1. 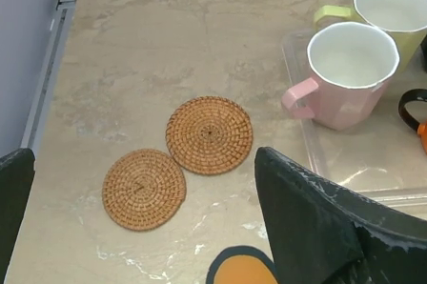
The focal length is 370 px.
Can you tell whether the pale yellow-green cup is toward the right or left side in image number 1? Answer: right
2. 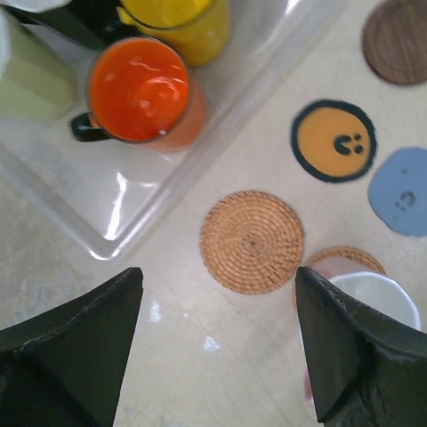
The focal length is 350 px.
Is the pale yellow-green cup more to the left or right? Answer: left
